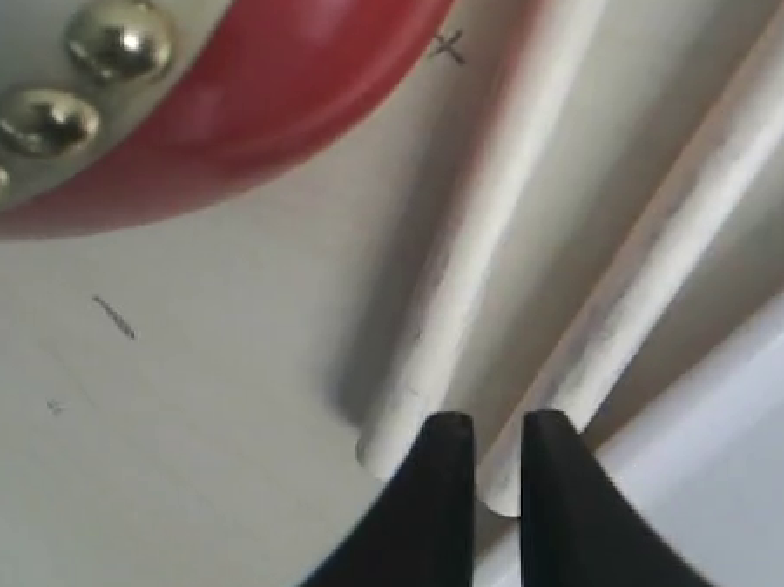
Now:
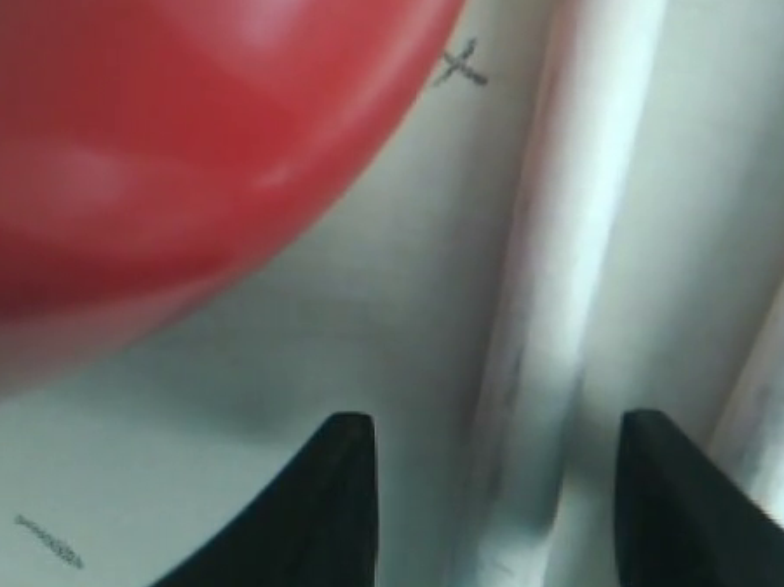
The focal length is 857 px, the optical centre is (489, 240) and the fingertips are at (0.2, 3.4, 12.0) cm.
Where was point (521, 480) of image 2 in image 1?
[437, 339]
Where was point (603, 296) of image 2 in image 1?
[512, 226]
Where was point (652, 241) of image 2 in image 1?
[551, 196]
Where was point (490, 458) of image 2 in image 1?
[417, 320]
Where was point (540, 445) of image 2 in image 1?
[453, 319]
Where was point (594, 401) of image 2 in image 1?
[495, 292]
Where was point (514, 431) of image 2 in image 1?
[437, 306]
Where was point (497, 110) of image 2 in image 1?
[468, 84]
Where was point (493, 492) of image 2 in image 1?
[417, 341]
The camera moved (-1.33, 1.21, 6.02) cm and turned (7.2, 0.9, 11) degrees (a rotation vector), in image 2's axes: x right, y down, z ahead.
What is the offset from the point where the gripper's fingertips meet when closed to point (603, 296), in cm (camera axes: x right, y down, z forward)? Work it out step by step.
In image 1: (512, 226)
Lens distortion: small
With the camera's turn undone = (512, 226) rotated by (-7.2, -0.9, -11) degrees = (506, 331)
Shift in x = 506 − 603 = -97 px
Pixels from centre = 506 − 489 = 17 px
Depth = (focal length × move right − pixels from centre × move ahead) / shift = (857 × (-1.33) − 17 × 6.02) / (-97) = (-1139.81 − 102.34) / (-97) = -1242.15 / (-97) = 12.8 cm
Right of the camera = (x − centre x) × depth / focal length = (603 − 489) × 12.8 / 857 = 1.7 cm
Down from the camera = (y − centre y) × depth / focal length = (296 − 240) × 12.8 / 857 = 0.8 cm
Offset = (right, down, depth) − fingertips = (1.7, 0.8, 12.8) − (0.2, 3.4, 12.0) = (1.5, -2.6, 0.8) cm
Would closing now pinch that exact spot? no
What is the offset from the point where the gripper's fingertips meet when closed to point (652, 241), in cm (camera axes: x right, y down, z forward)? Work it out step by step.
In image 1: (551, 196)
Lens distortion: small
With the camera's turn undone = (551, 196) rotated by (-7.2, -0.9, -11) degrees = (538, 293)
Shift in x = 538 − 652 = -114 px
Pixels from centre = 538 − 489 = 49 px
Depth = (focal length × move right − pixels from centre × move ahead) / shift = (857 × (-1.33) − 49 × 6.02) / (-114) = (-1139.81 − 294.98) / (-114) = -1434.79 / (-114) = 12.6 cm
Right of the camera = (x − centre x) × depth / focal length = (652 − 489) × 12.6 / 857 = 2.4 cm
Down from the camera = (y − centre y) × depth / focal length = (241 − 240) × 12.6 / 857 = 0.0 cm
Offset = (right, down, depth) − fingertips = (2.4, 0.0, 12.6) − (0.2, 3.4, 12.0) = (2.2, -3.4, 0.6) cm
Would closing now pinch that exact spot? no
